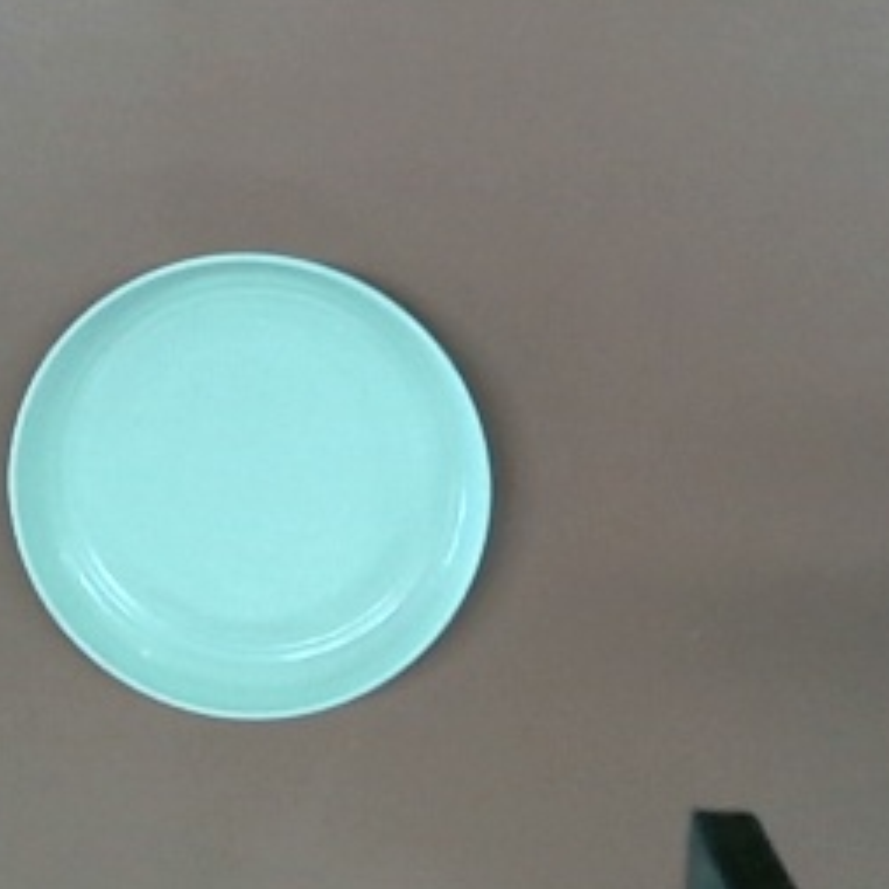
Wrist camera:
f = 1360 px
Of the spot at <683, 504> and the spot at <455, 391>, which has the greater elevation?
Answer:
The spot at <455, 391>.
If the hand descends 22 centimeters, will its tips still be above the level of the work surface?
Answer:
Yes.
